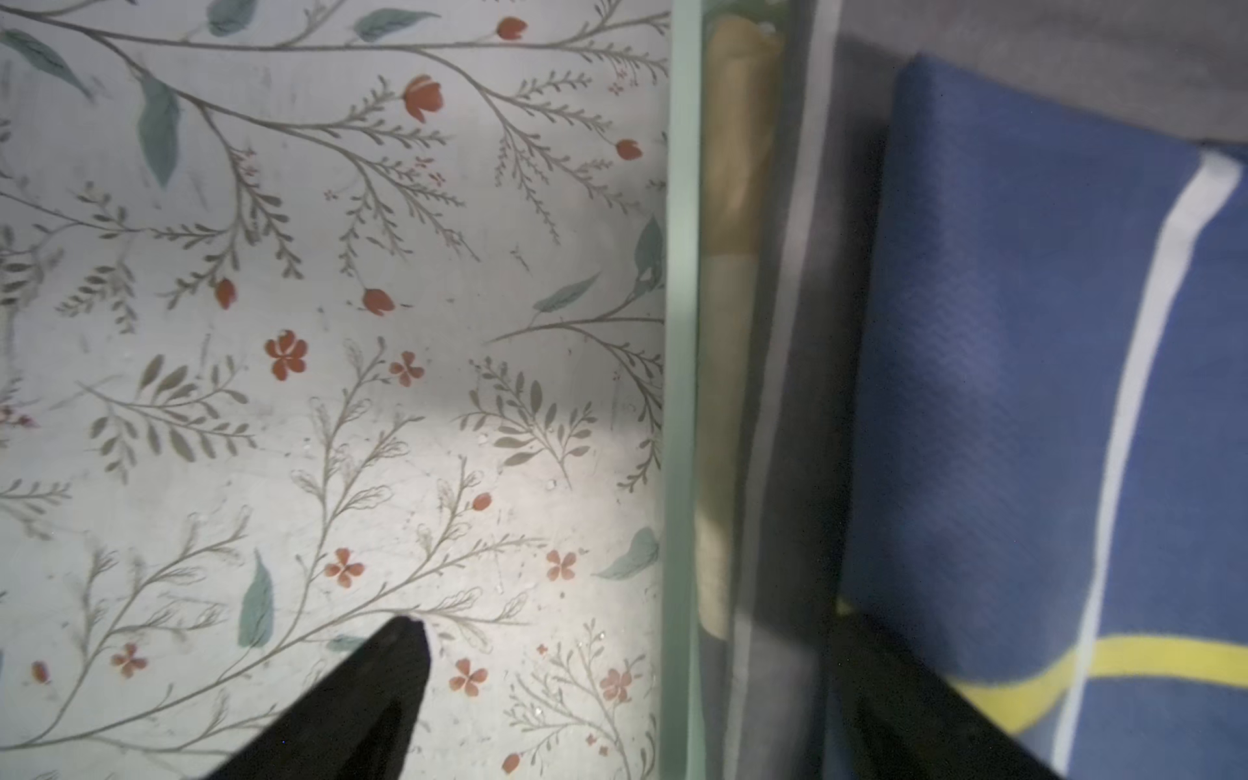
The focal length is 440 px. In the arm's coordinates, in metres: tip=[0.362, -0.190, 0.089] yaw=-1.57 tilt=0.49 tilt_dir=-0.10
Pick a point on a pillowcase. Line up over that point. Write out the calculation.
Pillowcase: pixel (1012, 339)
Going straight down, the gripper lands at: (612, 530)
Error right in the image ≈ 0.067 m
Error up in the image ≈ 0.057 m
Image right, in the arm's axes = (cos(yaw), sin(yaw)) = (cos(-1.57), sin(-1.57)) = (0.001, -1.000)
Image up, in the arm's axes = (-sin(yaw), cos(yaw)) = (1.000, 0.001)
Move = error right × image right + error up × image up = 0.067 × (0.001, -1.000) + 0.057 × (1.000, 0.001) = (0.057, -0.067) m
Goal = tip + move = (0.362, -0.190) + (0.057, -0.067) = (0.419, -0.257) m
Length of the move = √(0.057² + (-0.067)²) = 0.088 m
Lined up before moving (within 0.02 m)? 0.088 ≥ 0.02, so no
